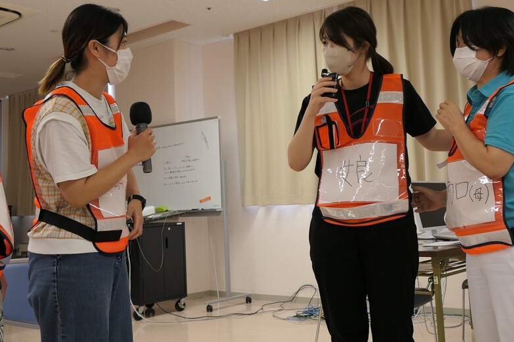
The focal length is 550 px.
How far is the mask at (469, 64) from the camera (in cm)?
180.0
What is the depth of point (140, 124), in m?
1.638
